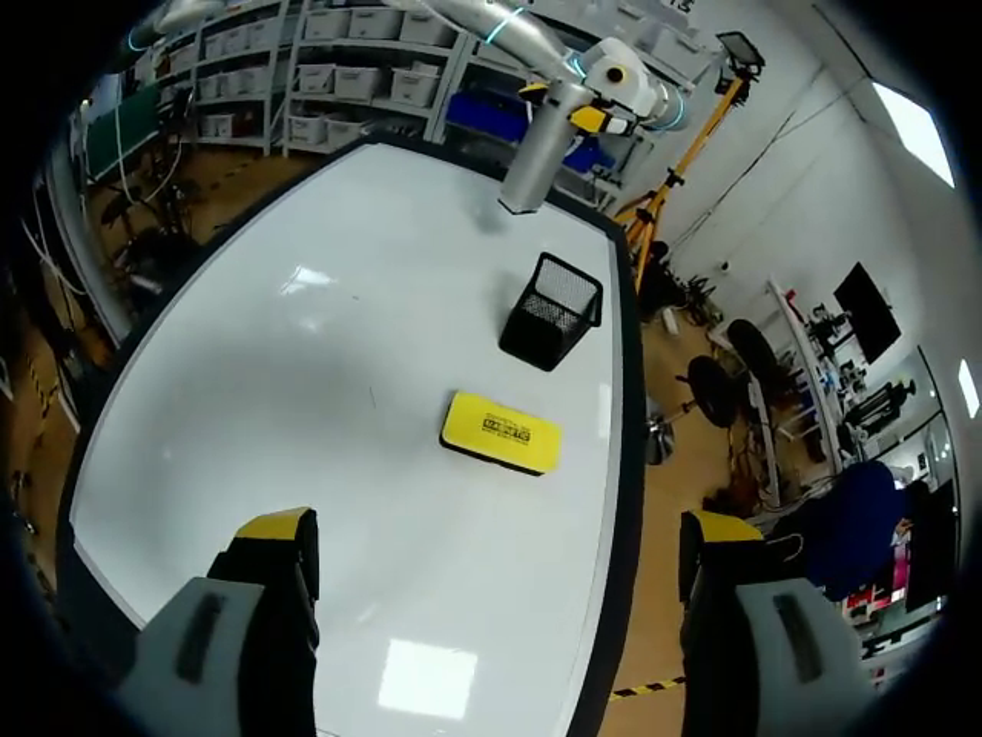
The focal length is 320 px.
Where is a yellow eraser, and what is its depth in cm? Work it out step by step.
Location: (496, 433)
Opposite edges: (446, 416), (559, 453)
Span in the image = √((559 − 446)² + (453 − 416)²) = 119 px
Real span ≈ 11.0 cm
Distance = focal length × real span ÷ span in the image = 320 × 11.0 ÷ 119 = 29.6 cm
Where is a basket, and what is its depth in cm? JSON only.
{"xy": [557, 307], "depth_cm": 29.5}
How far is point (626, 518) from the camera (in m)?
0.321
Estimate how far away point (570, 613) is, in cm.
24.3
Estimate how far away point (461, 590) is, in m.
0.229
